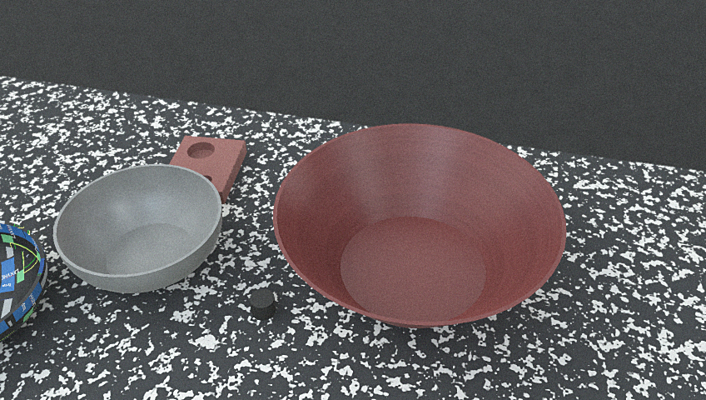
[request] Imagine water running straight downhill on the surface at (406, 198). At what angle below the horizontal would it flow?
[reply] 54°
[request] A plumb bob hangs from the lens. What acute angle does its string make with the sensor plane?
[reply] 42°
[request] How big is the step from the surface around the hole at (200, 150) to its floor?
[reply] 0.9 centimeters
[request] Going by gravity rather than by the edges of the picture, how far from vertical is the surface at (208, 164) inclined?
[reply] 90°
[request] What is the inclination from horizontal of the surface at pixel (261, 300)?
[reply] 0°
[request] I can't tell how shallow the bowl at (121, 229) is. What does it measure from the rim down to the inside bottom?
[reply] 4.0 centimeters
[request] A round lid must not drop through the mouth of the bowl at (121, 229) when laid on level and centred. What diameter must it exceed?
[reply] 11.4 centimeters
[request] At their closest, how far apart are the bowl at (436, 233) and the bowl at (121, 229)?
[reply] 4.6 centimeters
